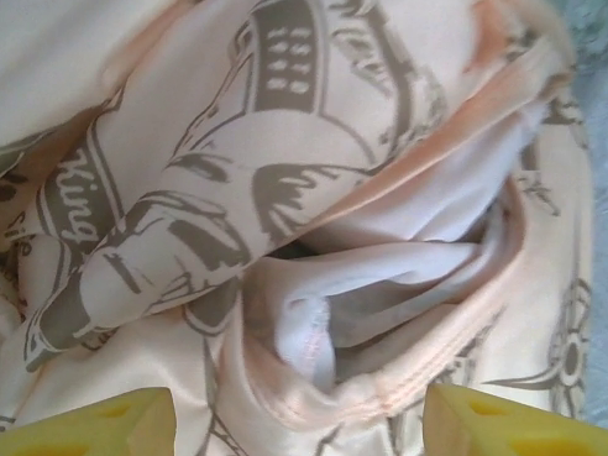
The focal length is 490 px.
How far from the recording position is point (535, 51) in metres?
0.15

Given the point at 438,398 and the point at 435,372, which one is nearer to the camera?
the point at 438,398

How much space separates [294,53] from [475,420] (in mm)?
81

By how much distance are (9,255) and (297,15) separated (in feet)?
0.37

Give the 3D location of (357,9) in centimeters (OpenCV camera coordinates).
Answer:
(1.3, -5.2, 11.5)

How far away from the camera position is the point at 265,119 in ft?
0.35

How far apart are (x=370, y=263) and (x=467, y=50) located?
65mm

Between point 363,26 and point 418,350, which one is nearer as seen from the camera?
point 363,26

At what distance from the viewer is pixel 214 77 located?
11.6 centimetres

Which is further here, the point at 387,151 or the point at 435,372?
the point at 435,372

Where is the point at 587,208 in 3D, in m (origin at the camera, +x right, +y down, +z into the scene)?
(0.130, -0.009, 0.225)

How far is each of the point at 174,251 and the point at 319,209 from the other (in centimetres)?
3.6

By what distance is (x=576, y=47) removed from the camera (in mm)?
295

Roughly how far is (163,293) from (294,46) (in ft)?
0.21

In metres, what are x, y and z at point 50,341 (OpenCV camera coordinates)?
(-0.063, 0.028, 0.117)

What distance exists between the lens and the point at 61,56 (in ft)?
0.39

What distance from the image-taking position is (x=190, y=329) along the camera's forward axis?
12.4 cm

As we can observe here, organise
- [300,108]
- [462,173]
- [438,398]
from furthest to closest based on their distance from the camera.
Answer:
1. [462,173]
2. [300,108]
3. [438,398]

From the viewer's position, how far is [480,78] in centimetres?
14.0

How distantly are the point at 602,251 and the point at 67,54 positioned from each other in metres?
0.31

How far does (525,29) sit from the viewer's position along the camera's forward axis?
151 mm

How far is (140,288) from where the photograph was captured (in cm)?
11.2

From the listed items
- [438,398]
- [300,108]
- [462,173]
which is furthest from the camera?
[462,173]
